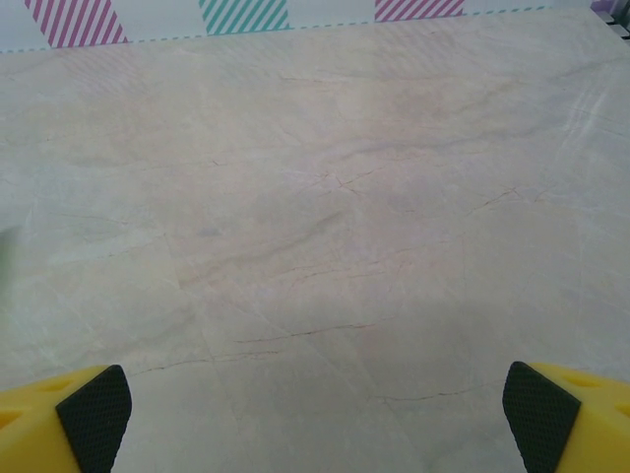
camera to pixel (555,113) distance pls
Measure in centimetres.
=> about 26.3 cm
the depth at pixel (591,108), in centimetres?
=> about 26.4 cm
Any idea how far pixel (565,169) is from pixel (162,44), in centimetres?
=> about 36.9 cm
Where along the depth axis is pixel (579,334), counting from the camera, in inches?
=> about 6.5 in
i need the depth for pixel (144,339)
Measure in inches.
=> about 7.2 in
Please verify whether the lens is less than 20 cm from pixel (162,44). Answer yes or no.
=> no
